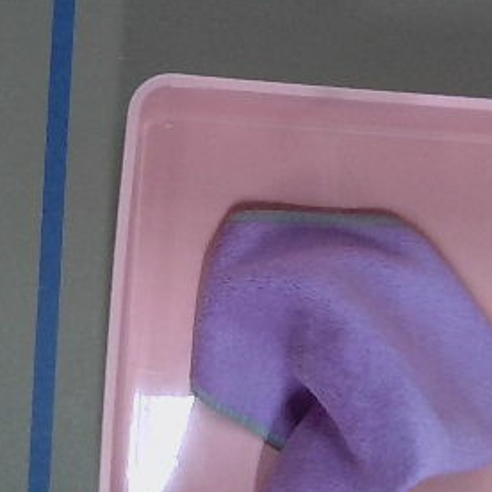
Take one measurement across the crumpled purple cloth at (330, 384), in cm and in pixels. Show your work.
True size ~ 13.3 cm
Opposite edges: (210, 248), (419, 484)
Apparent size = sqrt((419 - 210)**2 + (484 - 248)**2) = 315 px
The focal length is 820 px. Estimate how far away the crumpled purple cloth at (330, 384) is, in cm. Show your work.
Distance from the camera = focal length * true size / apparent size = 820 * 13.3 / 315 = 34.6 cm
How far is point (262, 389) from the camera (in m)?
0.386
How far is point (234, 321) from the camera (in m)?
0.375
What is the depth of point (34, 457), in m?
0.392
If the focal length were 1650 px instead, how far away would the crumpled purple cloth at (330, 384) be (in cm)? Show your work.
Distance from the camera = focal length * true size / apparent size = 1650 * 13.3 / 315 = 69.7 cm
